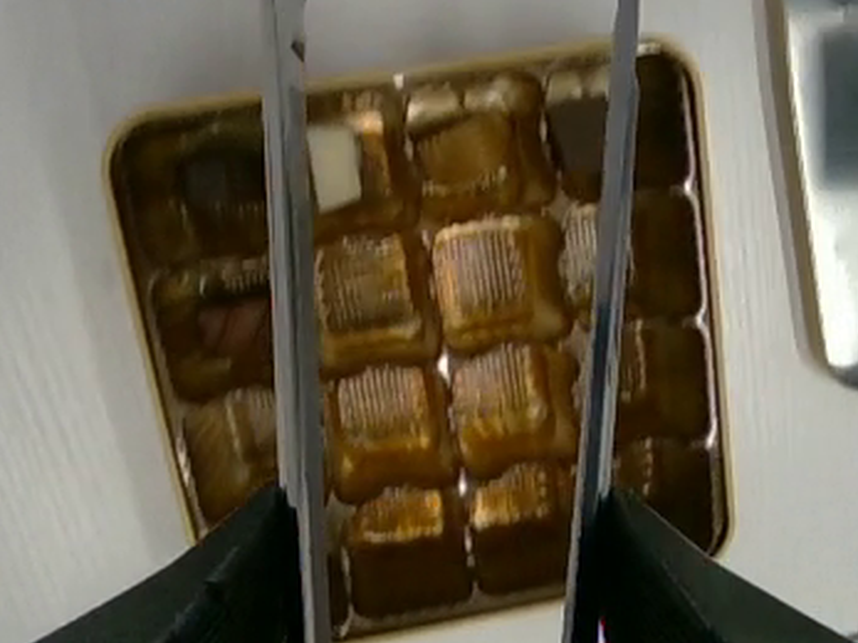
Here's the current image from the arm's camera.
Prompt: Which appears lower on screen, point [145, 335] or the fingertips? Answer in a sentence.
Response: In the shot, the fingertips appear lower than point [145, 335].

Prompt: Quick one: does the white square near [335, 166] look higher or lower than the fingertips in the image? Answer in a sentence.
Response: The white square near [335, 166] is higher in the image.

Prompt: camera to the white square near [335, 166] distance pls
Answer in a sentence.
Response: From the viewpoint of this photo, the white square near [335, 166] is 310 millimetres away.

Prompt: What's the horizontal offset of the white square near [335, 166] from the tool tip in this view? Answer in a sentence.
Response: With respect to the gripper tips, the lateral displacement of the white square near [335, 166] is 37 millimetres left.

